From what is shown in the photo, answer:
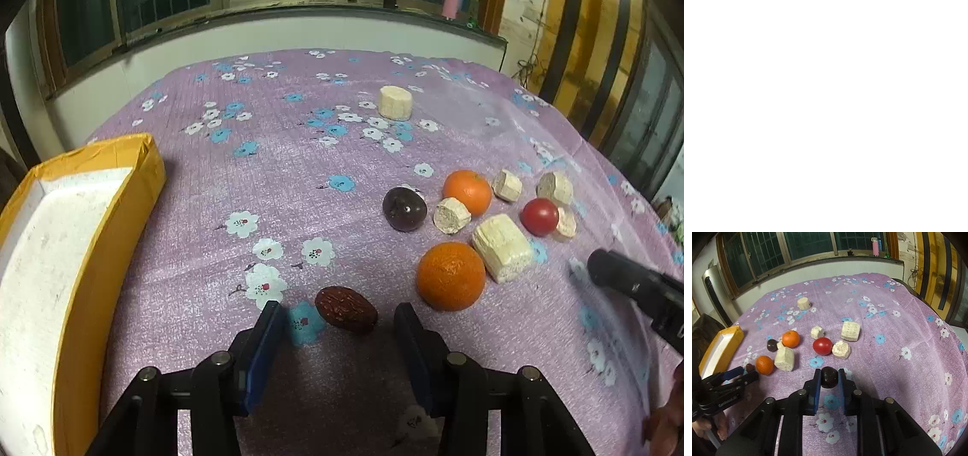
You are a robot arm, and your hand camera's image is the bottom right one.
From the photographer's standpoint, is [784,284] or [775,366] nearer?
[775,366]

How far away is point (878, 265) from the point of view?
0.799m

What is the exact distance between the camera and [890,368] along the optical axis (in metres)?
0.131

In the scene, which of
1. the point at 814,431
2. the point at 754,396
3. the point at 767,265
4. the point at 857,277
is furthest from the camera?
the point at 767,265

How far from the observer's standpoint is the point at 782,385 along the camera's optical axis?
0.147 m

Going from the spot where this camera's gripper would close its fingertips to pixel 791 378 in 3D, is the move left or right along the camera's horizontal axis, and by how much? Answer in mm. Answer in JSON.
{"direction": "left", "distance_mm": 61}

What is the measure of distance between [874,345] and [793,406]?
0.151 m

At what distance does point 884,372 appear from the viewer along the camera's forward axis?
0.131 metres

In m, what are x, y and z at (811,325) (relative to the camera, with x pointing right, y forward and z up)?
(-0.038, 0.234, 0.046)

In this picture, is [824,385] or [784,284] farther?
[784,284]

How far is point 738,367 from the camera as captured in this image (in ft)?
0.556

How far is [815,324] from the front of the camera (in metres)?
0.233

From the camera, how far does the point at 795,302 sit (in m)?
0.346

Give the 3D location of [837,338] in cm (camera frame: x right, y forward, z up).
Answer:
(1.6, 19.2, 1.3)

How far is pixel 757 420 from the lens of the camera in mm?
43

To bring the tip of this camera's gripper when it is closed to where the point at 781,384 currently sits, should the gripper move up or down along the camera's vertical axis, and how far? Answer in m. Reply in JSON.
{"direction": "down", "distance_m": 0.026}

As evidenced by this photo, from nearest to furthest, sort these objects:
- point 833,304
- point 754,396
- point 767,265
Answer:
point 754,396 < point 833,304 < point 767,265

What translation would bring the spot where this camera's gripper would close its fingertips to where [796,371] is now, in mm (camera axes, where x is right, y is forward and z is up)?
(-53, 33, -6)

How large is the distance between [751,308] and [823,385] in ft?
2.084

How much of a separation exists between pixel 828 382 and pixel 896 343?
129 millimetres

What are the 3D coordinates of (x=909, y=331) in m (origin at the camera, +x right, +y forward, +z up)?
(0.155, 0.160, 0.028)

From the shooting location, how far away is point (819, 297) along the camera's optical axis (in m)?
0.328

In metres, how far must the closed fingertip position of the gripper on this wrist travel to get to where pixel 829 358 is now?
0.042

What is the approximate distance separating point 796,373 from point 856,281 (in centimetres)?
42.3

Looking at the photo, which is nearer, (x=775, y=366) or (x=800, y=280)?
(x=775, y=366)

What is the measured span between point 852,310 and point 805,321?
0.114 metres

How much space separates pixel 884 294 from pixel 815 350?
287 mm
